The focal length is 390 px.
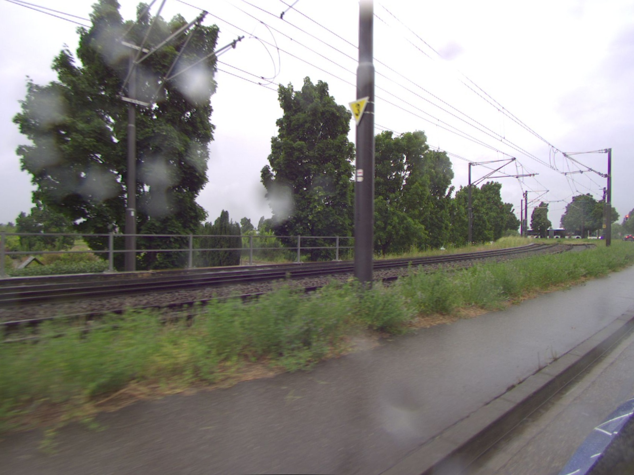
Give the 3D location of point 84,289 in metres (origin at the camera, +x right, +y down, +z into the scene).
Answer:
(-5.33, 1.14, 8.71)

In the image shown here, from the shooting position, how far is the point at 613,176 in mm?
28821

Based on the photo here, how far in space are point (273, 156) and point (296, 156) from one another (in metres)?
2.66

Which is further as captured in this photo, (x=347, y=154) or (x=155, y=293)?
(x=347, y=154)

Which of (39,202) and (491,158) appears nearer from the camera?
(39,202)

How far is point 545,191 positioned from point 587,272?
1988 inches

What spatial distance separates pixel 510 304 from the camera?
25.0ft

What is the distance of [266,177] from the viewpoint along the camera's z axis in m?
21.3

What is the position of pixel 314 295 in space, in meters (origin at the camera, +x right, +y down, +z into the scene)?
(-0.08, 1.25, 8.90)

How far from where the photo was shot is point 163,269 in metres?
11.7

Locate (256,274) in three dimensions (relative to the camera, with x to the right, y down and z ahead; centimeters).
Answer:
(-191, 113, 1224)

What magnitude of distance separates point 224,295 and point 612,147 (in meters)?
31.7

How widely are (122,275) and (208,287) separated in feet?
11.4

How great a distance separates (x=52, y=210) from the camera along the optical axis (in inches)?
492

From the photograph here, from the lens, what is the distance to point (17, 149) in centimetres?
1239

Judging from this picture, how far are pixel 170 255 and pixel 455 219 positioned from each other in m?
36.9

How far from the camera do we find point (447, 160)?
37.7 meters

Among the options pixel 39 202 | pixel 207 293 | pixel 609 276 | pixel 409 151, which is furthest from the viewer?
pixel 409 151

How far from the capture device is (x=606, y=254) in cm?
1603

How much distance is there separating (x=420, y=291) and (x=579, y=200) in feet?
299

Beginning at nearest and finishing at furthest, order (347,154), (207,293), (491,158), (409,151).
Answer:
(207,293) < (347,154) < (409,151) < (491,158)

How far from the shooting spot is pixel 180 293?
8.01m

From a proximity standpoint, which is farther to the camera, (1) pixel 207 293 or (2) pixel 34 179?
(2) pixel 34 179
